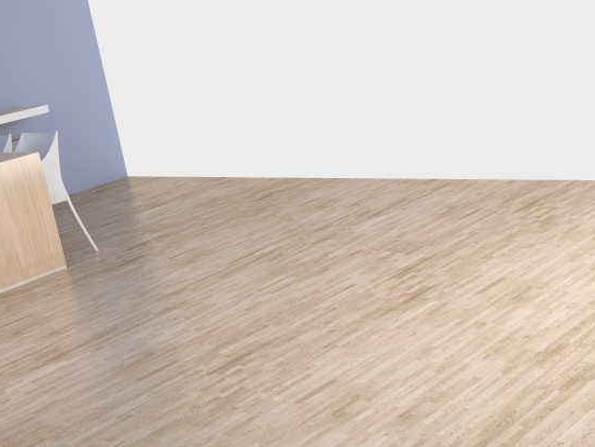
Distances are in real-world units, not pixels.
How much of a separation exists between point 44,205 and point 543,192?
2895 mm

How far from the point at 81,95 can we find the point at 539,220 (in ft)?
16.1

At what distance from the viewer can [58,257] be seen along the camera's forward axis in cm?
574

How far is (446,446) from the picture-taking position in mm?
2778

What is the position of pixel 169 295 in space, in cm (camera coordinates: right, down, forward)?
(-64, 36, 481)

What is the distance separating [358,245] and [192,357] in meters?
1.43

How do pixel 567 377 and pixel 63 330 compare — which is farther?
pixel 63 330

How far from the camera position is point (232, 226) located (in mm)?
6033

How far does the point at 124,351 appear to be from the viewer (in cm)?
412

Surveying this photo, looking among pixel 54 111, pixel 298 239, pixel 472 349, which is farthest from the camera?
pixel 54 111

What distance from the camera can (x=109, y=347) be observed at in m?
4.21

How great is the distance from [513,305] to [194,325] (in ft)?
4.62

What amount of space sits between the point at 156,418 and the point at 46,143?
317 cm

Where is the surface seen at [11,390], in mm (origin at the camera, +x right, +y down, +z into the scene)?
(-1158, 672, 3923)

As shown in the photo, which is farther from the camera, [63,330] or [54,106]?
[54,106]

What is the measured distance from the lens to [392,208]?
567 cm

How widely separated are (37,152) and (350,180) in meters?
2.19

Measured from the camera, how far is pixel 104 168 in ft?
28.3

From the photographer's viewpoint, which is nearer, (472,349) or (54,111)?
(472,349)

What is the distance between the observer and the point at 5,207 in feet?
18.0

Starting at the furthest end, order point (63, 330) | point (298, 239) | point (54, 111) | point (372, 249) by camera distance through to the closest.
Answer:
1. point (54, 111)
2. point (298, 239)
3. point (372, 249)
4. point (63, 330)

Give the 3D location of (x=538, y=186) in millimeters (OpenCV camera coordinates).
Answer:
(1401, -217, 5532)

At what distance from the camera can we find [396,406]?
3095mm
